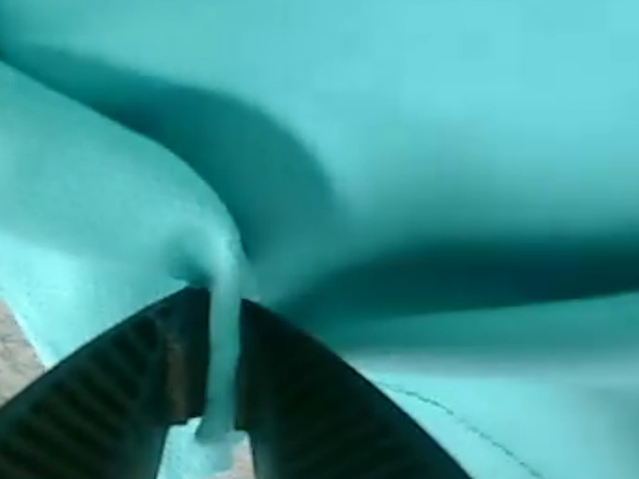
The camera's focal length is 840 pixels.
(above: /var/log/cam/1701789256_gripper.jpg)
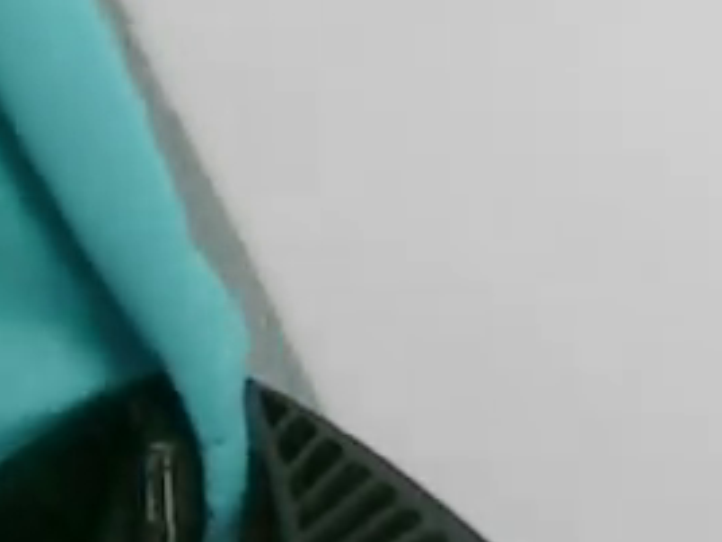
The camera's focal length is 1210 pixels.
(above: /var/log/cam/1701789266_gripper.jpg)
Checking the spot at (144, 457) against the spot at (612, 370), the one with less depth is the spot at (144, 457).
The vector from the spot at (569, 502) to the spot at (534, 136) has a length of 130 millimeters.
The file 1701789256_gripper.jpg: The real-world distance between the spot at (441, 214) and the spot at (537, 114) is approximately 21 millimeters.
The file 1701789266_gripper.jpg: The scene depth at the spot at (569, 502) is 432 millimeters.
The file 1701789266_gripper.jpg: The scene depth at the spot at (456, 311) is 418 millimeters.
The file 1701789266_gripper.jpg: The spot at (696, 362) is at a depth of 406 millimeters.
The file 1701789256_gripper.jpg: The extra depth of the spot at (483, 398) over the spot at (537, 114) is 37 millimeters.
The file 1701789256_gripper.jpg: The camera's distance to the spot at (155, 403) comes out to 111 millimeters.
